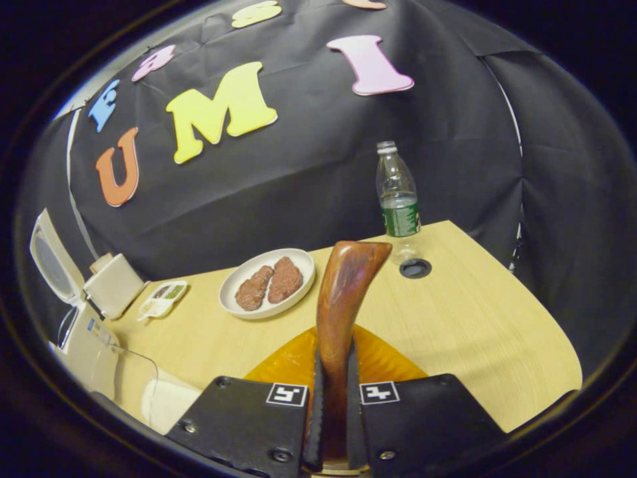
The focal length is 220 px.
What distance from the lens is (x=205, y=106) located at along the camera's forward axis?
45.9 centimetres

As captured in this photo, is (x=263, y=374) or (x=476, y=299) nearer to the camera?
(x=263, y=374)

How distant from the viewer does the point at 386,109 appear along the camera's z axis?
0.465m

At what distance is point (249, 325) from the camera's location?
1.054 feet

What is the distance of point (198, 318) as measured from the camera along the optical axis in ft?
1.198

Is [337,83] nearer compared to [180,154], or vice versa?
[337,83]

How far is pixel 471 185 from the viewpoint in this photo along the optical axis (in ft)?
1.763

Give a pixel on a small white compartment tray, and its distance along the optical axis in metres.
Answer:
(163, 297), 0.462 metres

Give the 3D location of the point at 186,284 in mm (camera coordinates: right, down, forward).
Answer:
(-373, 141, 504)

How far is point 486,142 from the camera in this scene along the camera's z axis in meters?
0.450

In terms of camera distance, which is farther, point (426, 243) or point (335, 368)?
point (426, 243)

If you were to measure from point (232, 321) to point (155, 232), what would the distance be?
547 millimetres

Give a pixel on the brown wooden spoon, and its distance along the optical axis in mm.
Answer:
[340, 292], 92 mm

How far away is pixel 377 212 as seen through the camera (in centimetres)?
60.5

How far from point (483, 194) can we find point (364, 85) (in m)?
0.539

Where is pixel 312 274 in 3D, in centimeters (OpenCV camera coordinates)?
(-1.1, 7.3, 38.1)

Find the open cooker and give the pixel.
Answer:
(81,332)

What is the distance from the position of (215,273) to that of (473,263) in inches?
24.06

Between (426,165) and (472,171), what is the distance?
0.172 meters

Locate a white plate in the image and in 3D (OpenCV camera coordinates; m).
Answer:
(267, 282), at (-0.104, 0.100, 0.418)

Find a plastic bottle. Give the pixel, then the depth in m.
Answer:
[398, 192], 0.312 m

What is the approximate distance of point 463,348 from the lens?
17.1 centimetres
